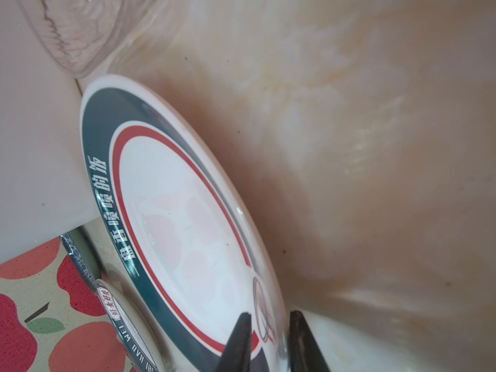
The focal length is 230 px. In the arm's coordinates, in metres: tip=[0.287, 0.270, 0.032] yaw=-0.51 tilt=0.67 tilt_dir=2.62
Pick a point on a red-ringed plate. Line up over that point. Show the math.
Red-ringed plate: at (180, 229)
Going straight down, the gripper lands at: (288, 296)
Offset right in the image ≈ -0.072 m
Offset up in the image ≈ 0.009 m
Image right, in the arm's axes = (cos(yaw), sin(yaw)) = (cos(-0.51), sin(-0.51)) = (0.873, -0.488)
Image up, in the arm's axes = (-sin(yaw), cos(yaw)) = (0.488, 0.873)
Move = offset right · image right + offset up · image up = -0.072 · (0.873, -0.488) + 0.009 · (0.488, 0.873) = (-0.058, 0.043) m
Goal = tip + move = (0.287, 0.270) + (-0.058, 0.043) = (0.229, 0.313) m
Distance to move = √((-0.058)² + 0.043²) = 0.072 m
Lined up before the move (within 0.02 m)? 0.072 ≥ 0.02, so no
